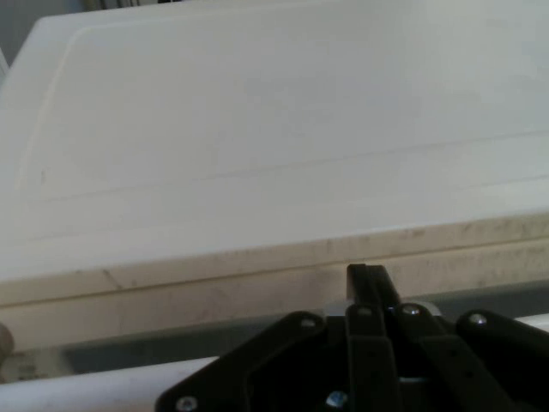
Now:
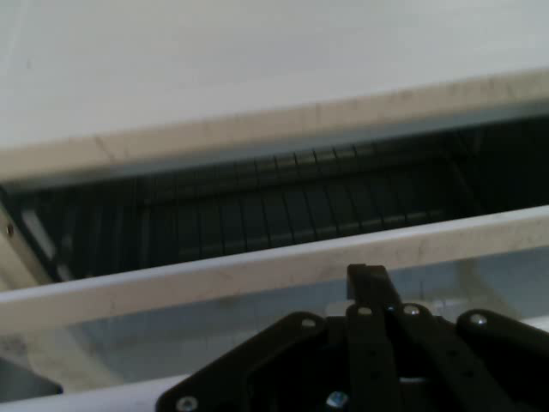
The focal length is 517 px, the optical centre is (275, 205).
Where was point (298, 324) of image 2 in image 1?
on the gripper
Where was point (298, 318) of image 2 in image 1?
on the gripper
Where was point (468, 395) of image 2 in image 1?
on the gripper
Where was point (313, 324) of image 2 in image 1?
on the gripper
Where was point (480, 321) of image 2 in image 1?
on the gripper
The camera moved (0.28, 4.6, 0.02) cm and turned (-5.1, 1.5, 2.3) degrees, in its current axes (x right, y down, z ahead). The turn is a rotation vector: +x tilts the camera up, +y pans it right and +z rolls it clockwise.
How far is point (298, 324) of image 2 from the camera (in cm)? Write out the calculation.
Same point in image 1: it moves with the camera, so can't triangulate
Depth ≈ 13.2 cm
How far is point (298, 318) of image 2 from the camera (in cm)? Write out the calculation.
Same point in image 1: it moves with the camera, so can't triangulate
Depth ≈ 13.6 cm
